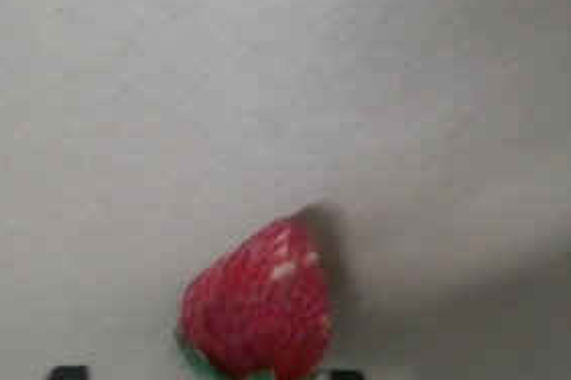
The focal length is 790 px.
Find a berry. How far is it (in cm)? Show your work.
Location: (259, 309)
Edge pixels: (196, 369), (325, 277)
Apparent span = √((325 − 196)² + (369 − 277)²) = 158 px
True span ≈ 3.6 cm
Distance = focal length × true span ÷ apparent span = 790 × 3.6 ÷ 158 = 18.0 cm
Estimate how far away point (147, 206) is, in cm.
18.6
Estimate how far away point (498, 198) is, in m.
0.160
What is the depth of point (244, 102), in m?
0.172
